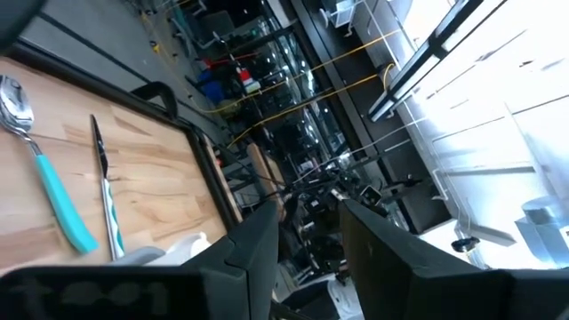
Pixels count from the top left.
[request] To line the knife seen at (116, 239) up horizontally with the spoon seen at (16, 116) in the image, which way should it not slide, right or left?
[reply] right
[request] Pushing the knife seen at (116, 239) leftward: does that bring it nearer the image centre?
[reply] no
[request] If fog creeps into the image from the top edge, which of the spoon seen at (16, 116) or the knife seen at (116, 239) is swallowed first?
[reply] the spoon
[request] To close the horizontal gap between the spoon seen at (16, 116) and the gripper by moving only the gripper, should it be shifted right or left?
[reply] left
